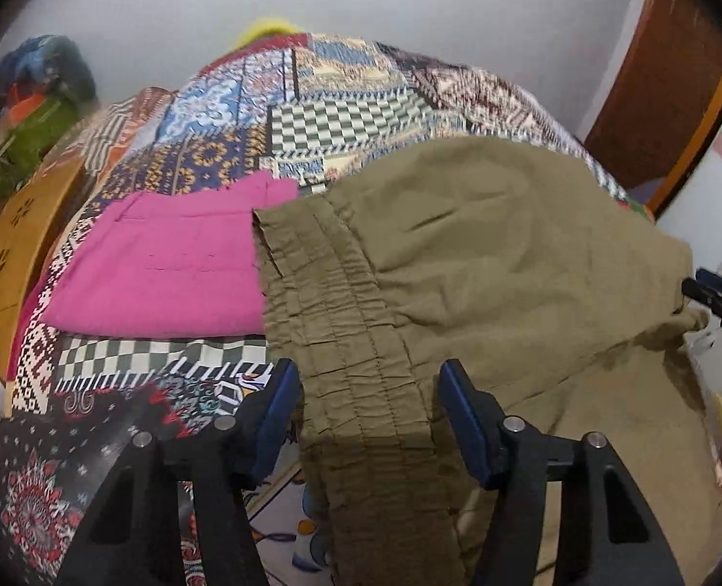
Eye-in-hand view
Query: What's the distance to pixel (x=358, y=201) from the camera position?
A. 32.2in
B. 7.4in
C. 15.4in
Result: B
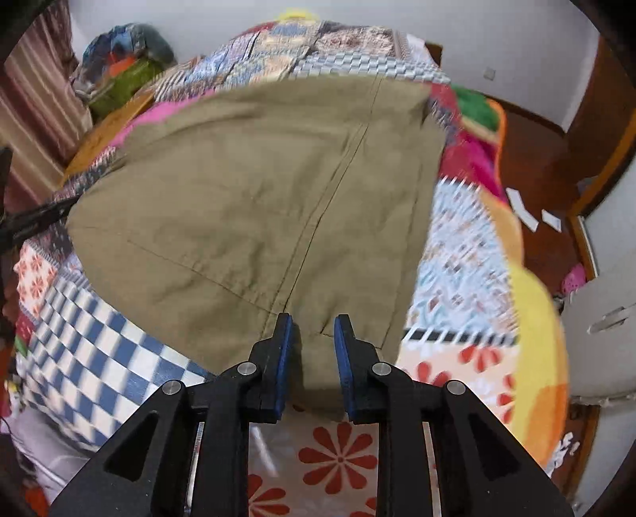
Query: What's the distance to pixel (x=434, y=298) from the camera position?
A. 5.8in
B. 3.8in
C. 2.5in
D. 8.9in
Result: A
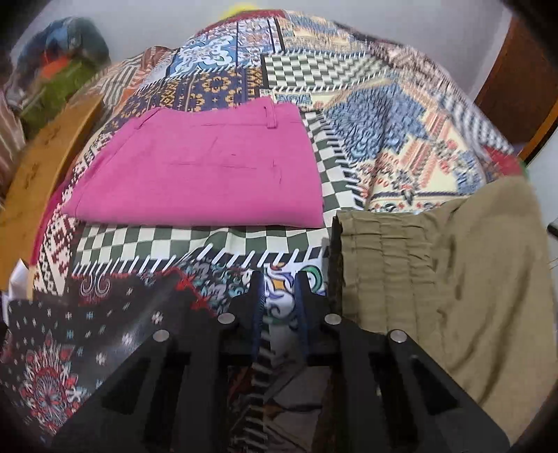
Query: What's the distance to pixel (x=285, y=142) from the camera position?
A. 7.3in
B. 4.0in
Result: A
